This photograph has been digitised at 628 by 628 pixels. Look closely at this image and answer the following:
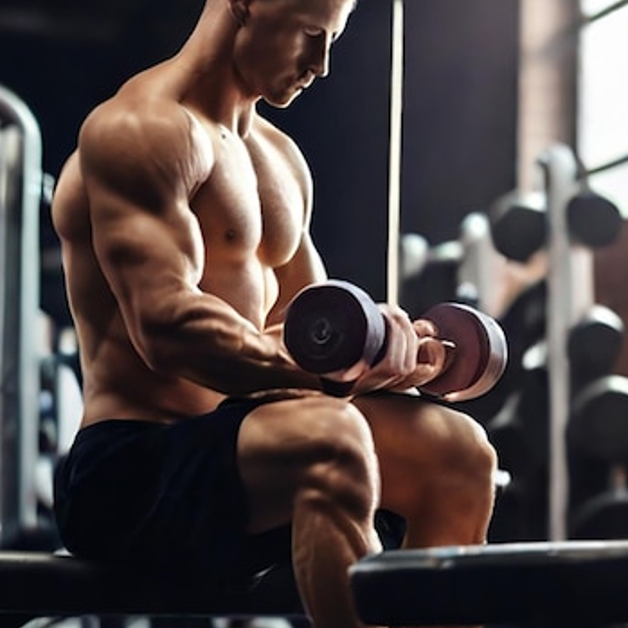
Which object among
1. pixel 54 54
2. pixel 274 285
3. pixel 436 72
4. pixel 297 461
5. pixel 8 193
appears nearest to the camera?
pixel 297 461

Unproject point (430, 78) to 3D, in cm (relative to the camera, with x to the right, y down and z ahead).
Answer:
(56, -113, 850)

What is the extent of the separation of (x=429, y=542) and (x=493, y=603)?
76cm

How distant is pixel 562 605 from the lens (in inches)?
52.4

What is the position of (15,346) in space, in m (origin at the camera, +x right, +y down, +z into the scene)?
(-0.90, 0.10, 5.31)

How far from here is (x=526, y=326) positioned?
5931 millimetres

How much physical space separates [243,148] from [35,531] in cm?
320

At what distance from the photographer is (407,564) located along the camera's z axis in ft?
4.50

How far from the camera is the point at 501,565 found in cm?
135

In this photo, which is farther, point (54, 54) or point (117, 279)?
point (54, 54)

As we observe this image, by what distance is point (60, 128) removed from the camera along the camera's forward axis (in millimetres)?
12020

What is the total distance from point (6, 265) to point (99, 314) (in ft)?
10.6

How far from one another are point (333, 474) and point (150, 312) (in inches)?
11.8

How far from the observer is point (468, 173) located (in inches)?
339

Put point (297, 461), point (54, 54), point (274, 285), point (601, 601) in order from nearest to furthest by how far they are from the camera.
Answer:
1. point (601, 601)
2. point (297, 461)
3. point (274, 285)
4. point (54, 54)

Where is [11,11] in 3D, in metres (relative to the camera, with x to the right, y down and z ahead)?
(-2.05, -2.05, 12.02)

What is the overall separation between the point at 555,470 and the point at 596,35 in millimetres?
3150

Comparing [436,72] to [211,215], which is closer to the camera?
[211,215]

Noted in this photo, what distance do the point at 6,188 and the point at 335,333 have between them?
3.70 metres

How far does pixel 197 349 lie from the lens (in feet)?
6.56

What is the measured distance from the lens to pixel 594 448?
551 centimetres

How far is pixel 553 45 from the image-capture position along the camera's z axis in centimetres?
828

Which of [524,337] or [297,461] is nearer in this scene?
[297,461]
